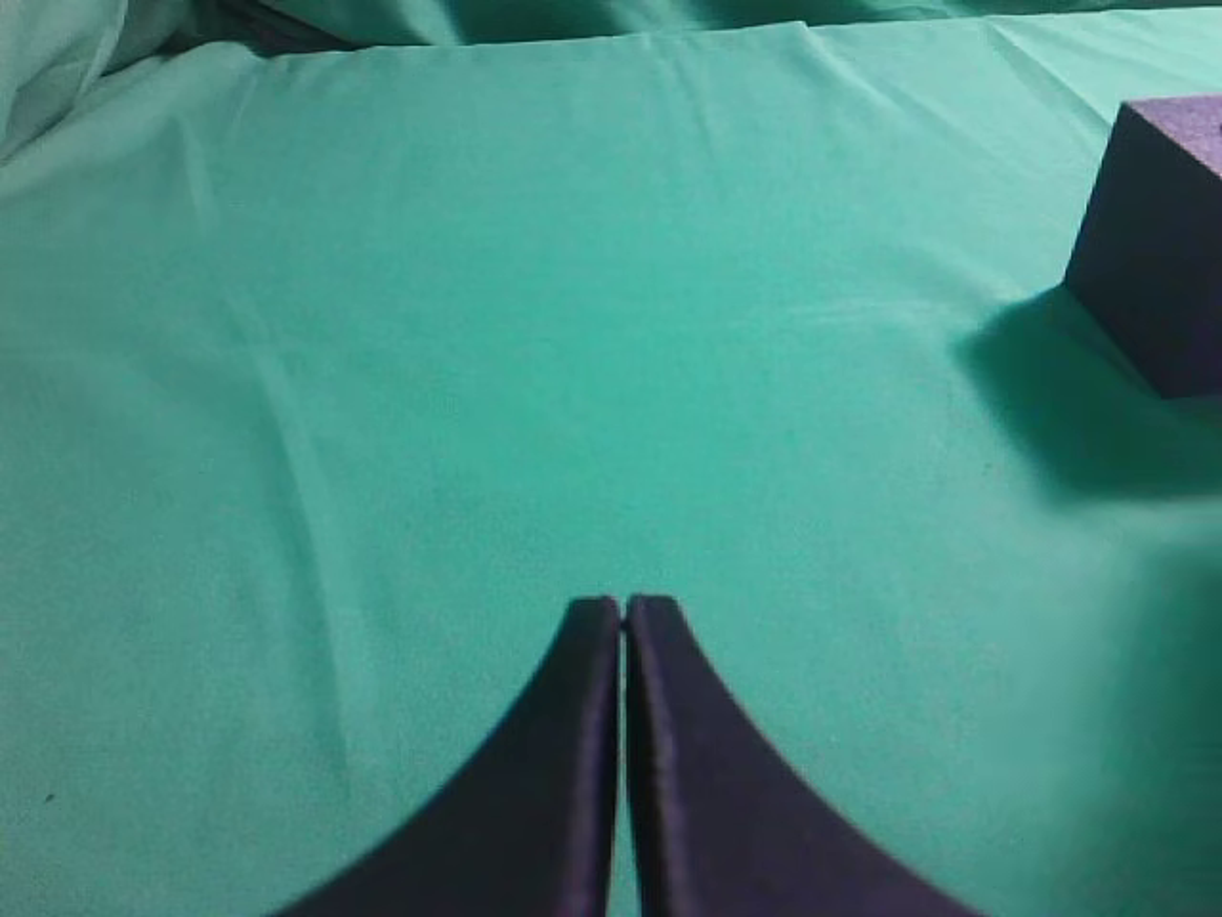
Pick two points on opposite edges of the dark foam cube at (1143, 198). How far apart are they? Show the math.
Actual size ≈ 9.8 cm
Edge pixels: (1143, 102), (1143, 373)
Size in the image = 373 - 102 = 271 px
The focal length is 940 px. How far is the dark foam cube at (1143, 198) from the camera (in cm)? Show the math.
Distance from the camera = focal length · actual size / size in the image = 940 · 9.8 / 271 = 34.0 cm
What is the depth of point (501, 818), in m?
0.071
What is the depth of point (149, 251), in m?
0.450
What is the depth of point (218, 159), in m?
0.523
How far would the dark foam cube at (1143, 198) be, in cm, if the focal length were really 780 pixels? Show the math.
Distance from the camera = focal length · actual size / size in the image = 780 · 9.8 / 271 = 28.2 cm
